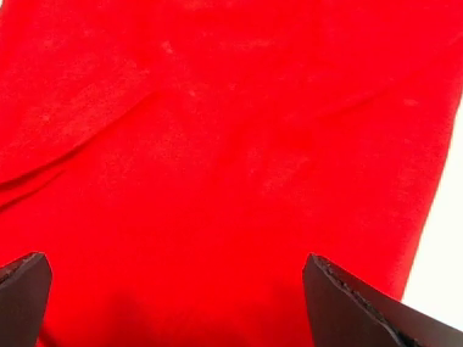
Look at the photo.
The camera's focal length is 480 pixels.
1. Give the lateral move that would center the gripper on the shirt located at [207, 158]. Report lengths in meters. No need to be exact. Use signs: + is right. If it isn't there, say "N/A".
0.01
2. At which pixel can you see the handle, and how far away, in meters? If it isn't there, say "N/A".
N/A
